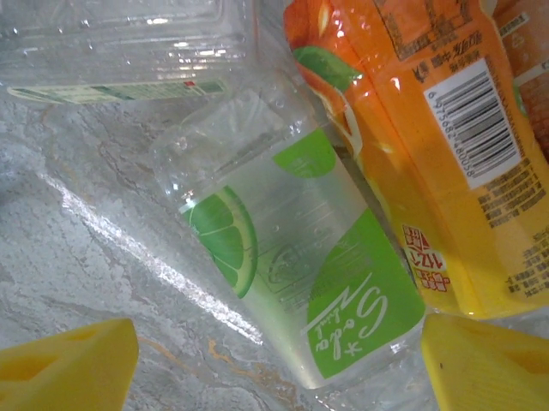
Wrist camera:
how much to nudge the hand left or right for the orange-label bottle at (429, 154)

Right by 4.6cm.

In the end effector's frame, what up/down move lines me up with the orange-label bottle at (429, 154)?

Up by 4.3cm.

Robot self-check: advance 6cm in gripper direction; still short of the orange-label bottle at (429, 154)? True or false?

False.

